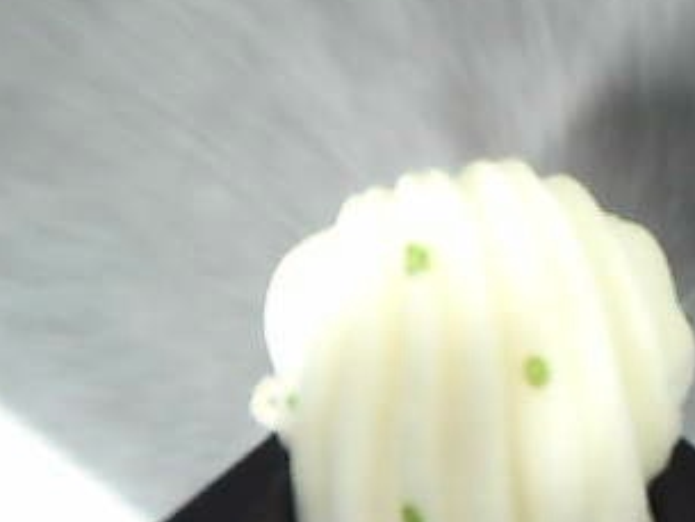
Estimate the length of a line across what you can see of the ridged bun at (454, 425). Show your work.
True span ≈ 4.4 cm
Edges: (254, 396), (669, 458)
Span in pixels = √((669 − 254)² + (458 − 396)²) = 420 px
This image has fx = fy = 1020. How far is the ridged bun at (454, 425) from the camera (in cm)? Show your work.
Distance = focal length × true span ÷ span in pixels = 1020 × 4.4 ÷ 420 = 10.7 cm
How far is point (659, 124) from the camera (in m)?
0.181
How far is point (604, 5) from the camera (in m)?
0.180
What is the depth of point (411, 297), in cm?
10.4
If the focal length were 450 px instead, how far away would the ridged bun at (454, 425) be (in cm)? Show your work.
Distance = focal length × true span ÷ span in pixels = 450 × 4.4 ÷ 420 = 4.7 cm
